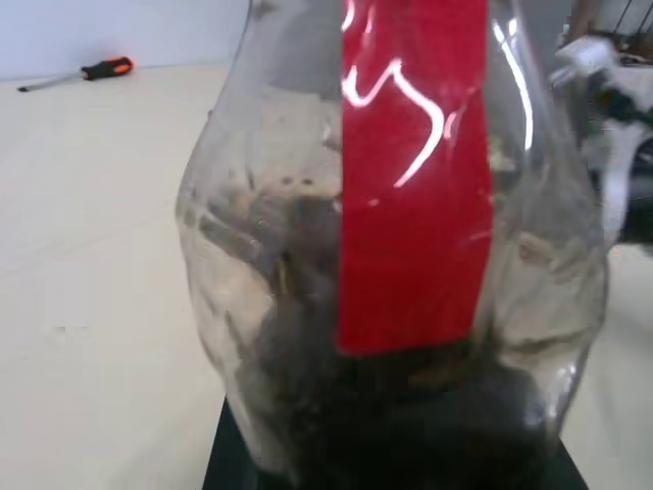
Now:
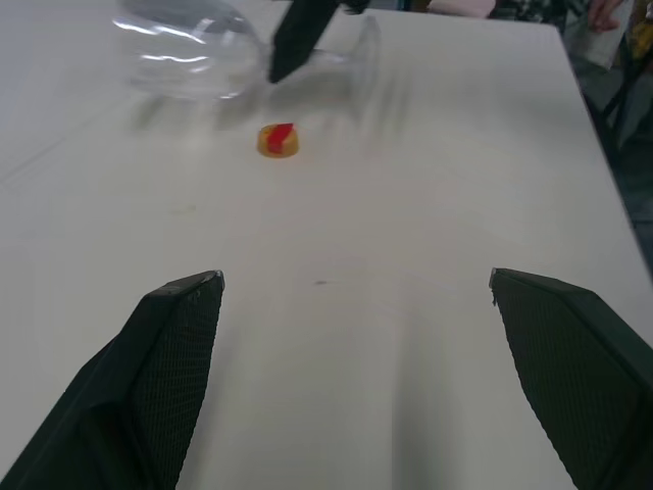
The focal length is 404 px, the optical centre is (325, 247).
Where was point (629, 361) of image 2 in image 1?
on the gripper
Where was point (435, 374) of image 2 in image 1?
out of view
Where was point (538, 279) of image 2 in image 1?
on the gripper
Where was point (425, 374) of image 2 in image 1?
out of view
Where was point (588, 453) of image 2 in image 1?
on the gripper
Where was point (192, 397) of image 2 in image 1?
on the gripper
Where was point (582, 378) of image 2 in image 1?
on the gripper
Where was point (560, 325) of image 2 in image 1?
on the gripper
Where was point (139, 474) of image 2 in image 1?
on the gripper
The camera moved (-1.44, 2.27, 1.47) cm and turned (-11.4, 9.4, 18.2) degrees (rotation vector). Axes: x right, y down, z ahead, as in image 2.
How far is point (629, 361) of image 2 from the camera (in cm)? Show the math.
Match in image 1: it moves with the camera, so can't triangulate
Estimated depth ≈ 6.0 cm
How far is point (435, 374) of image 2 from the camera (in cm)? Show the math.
Match in image 1: out of view, so can't triangulate
Estimated depth ≈ 16.9 cm
